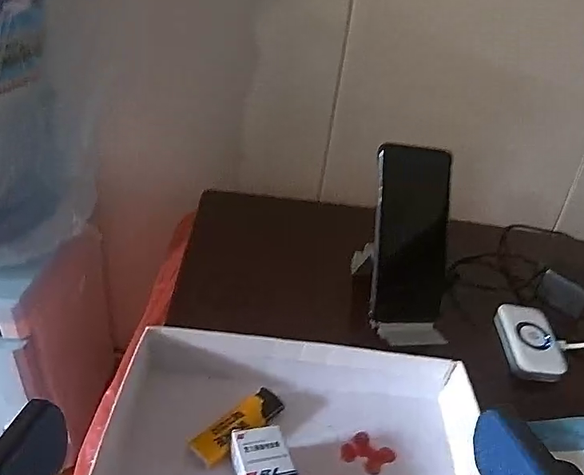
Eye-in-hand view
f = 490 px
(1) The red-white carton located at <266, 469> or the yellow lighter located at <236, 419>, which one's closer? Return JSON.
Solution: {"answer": "red-white carton"}
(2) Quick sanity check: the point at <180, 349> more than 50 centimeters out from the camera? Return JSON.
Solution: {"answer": false}
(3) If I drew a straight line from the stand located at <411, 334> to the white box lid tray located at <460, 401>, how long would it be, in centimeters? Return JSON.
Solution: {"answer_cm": 9.7}
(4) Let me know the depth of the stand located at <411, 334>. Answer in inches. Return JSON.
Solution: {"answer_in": 17.0}
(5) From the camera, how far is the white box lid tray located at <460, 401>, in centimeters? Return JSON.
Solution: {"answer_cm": 34.4}
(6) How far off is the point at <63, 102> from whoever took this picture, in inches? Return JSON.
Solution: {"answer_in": 20.6}
